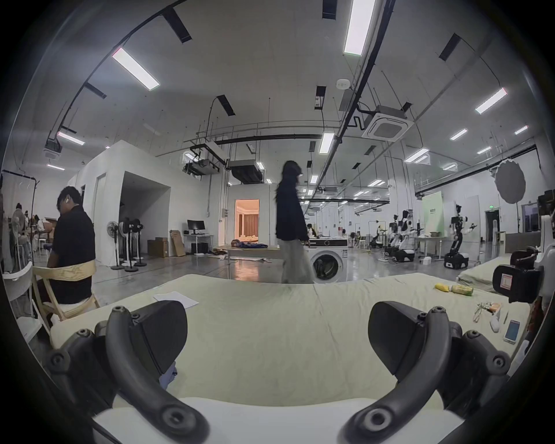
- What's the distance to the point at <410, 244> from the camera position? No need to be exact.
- 4.2 m
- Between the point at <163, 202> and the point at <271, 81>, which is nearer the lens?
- The point at <271, 81>
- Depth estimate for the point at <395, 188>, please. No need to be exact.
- 6.0 m
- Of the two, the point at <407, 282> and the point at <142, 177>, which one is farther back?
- The point at <142, 177>
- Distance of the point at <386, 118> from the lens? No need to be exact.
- 2.5 m
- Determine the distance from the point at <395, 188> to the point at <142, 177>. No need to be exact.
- 9.4 m
